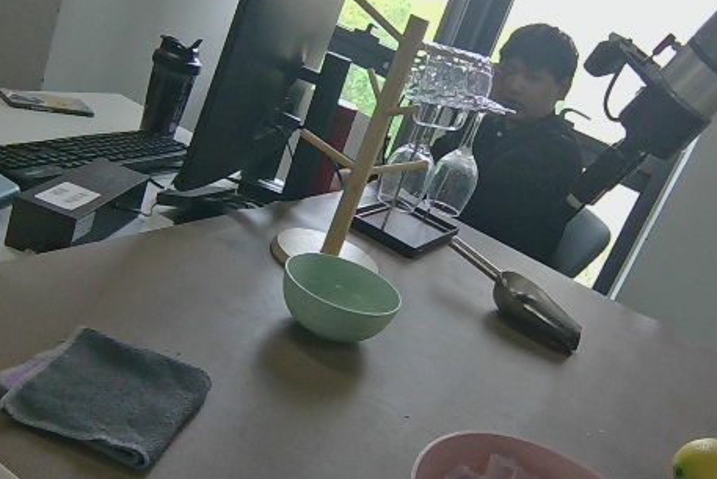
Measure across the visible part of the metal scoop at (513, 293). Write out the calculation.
Real size ≈ 23.4 cm
Edges: (450, 243), (577, 344)
Size in the image = √((577 − 450)² + (344 − 243)²) = 162 px
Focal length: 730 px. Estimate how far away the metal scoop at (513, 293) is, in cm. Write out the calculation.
Depth = focal length × real size ÷ size in the image = 730 × 23.4 ÷ 162 = 105.4 cm
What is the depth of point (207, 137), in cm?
92.3
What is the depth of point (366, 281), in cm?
84.8
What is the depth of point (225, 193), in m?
1.25
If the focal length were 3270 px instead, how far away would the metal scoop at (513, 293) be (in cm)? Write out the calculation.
Depth = focal length × real size ÷ size in the image = 3270 × 23.4 ÷ 162 = 472.3 cm
